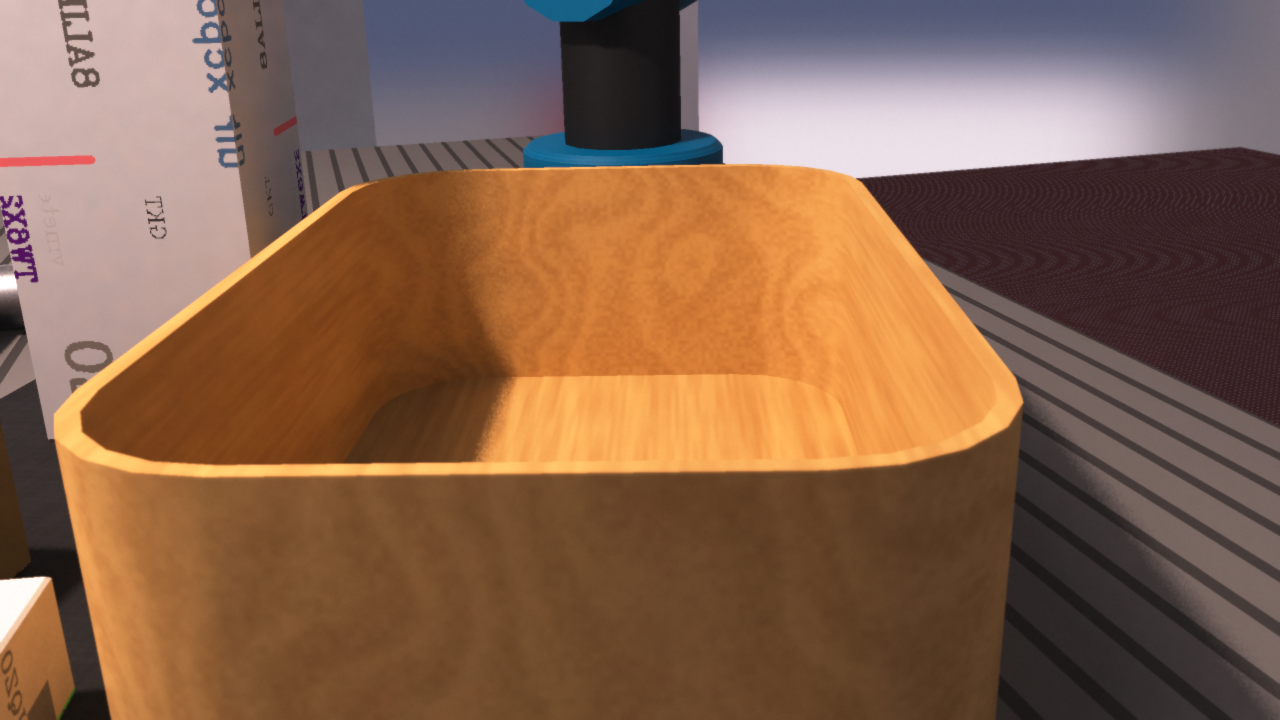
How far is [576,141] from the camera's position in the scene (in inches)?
26.75

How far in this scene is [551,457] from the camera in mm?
347

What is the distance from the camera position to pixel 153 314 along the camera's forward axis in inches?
14.29

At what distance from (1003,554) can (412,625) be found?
93 mm

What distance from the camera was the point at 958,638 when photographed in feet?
0.593

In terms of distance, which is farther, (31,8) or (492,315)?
(492,315)

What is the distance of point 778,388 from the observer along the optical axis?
1.298ft

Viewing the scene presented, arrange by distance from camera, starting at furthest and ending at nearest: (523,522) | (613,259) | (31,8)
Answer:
(613,259) > (31,8) > (523,522)

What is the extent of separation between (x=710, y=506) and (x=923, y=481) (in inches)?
1.19

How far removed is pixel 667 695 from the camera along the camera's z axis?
17.6cm

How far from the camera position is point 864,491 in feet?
0.543

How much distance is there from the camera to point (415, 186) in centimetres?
38.5

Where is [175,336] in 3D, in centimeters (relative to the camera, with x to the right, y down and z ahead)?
(-9.1, -0.5, 23.2)

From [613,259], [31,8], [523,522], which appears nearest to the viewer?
[523,522]

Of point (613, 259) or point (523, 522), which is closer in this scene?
point (523, 522)

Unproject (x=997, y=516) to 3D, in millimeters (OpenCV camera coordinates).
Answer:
(54, 24, 181)

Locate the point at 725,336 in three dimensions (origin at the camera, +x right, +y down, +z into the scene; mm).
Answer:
(29, -8, 405)

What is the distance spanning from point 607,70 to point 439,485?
521 millimetres

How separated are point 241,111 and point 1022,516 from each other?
251 mm

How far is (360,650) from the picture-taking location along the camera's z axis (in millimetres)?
175

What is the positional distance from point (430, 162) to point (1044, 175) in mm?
4820

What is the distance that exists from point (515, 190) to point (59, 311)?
0.145 metres
